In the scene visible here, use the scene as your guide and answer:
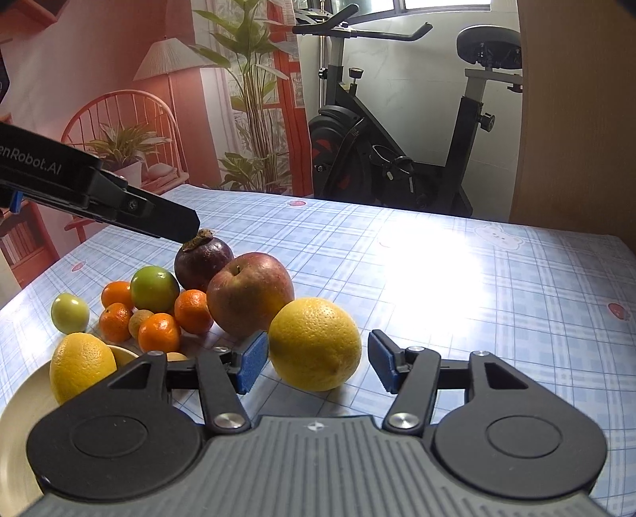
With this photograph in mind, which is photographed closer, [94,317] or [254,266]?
[254,266]

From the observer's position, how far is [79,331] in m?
0.233

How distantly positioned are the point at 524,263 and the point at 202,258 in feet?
1.074

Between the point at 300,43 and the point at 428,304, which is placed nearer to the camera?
the point at 428,304

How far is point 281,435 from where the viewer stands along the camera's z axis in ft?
0.173

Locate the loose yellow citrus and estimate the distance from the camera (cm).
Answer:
(315, 344), 15.4 cm

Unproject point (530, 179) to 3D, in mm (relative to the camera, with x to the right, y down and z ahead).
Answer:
(352, -136, 382)

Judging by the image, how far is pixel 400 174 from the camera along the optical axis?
2.517ft

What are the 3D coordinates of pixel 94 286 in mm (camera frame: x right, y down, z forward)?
(-300, 32, 319)

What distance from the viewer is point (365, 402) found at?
0.173 meters

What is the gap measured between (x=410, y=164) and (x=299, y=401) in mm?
786

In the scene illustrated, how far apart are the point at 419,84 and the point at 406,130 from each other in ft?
0.757

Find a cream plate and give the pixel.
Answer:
(16, 418)

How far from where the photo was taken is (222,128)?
0.939 metres

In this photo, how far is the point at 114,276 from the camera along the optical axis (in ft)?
1.098

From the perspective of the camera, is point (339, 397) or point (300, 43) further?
point (300, 43)

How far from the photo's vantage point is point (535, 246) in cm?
28.5

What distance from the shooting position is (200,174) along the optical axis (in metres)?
0.963

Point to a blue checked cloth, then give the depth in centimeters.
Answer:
(457, 278), 26.0 centimeters

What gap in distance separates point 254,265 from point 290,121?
102.8cm
